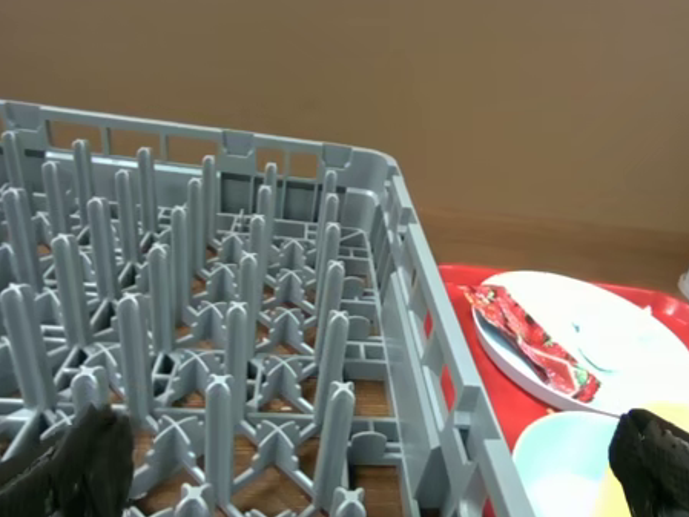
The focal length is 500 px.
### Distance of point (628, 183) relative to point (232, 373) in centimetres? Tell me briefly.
Just about 61.4 centimetres.

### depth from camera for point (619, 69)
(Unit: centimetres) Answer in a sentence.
Point (619, 69) sits about 57.3 centimetres away.

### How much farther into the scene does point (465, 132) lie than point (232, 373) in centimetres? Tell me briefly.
33.2 centimetres farther.

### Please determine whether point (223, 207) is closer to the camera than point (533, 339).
no

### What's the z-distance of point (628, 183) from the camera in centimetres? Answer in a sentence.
It's about 65.5 centimetres away.

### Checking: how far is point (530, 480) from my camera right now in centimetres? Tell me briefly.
27.8 centimetres.

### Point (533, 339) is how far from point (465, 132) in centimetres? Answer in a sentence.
My estimate is 30.4 centimetres.

